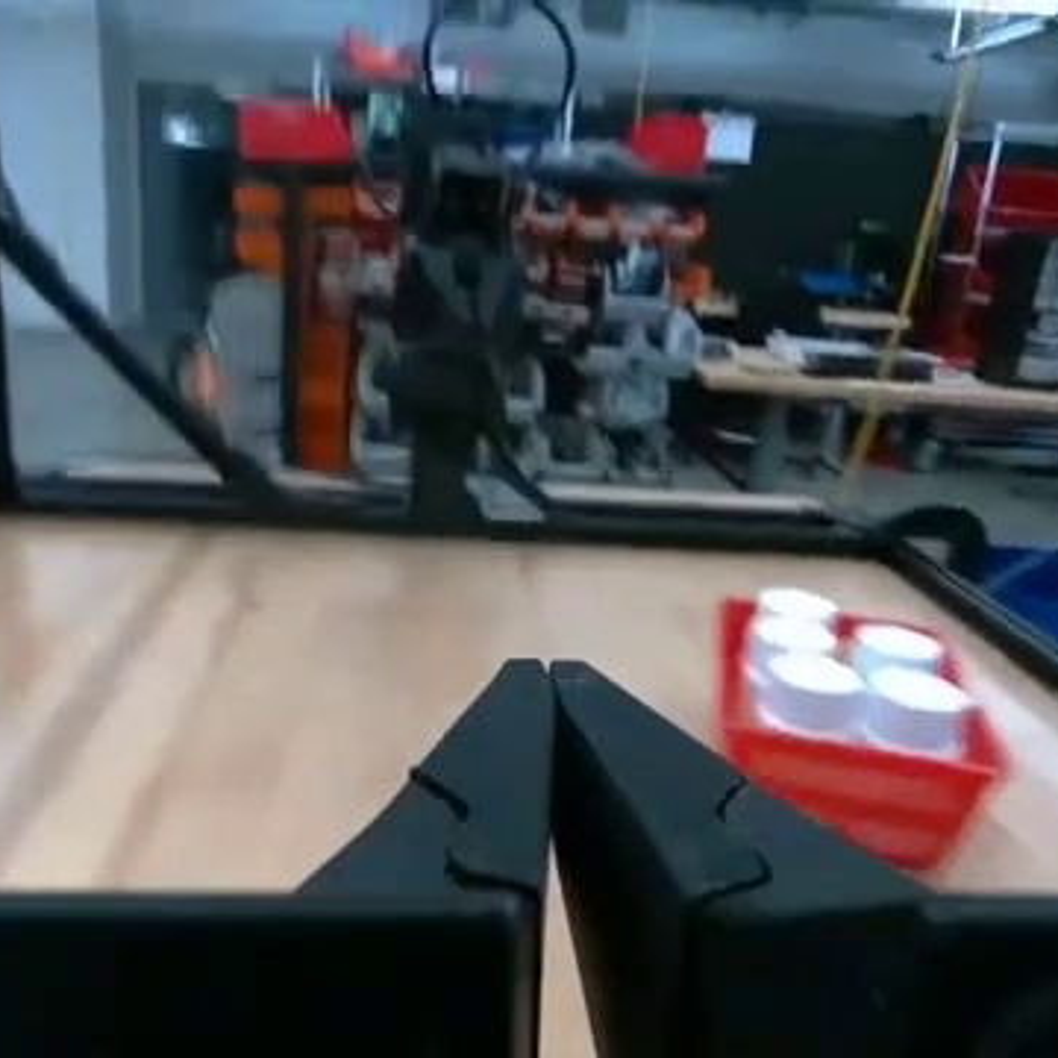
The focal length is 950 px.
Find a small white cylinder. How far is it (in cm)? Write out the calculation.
Location: (918, 703)
Endpoints: (908, 751), (922, 673)
Apparent size = √((922 - 908)² + (751 - 673)²) = 79 px
Actual size ≈ 3.4 cm
Depth = focal length · actual size / apparent size = 950 · 3.4 / 79 = 40.9 cm
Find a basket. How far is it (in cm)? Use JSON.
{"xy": [897, 797], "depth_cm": 38.3}
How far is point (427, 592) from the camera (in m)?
0.663
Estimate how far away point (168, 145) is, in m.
4.824
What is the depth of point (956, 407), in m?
2.292
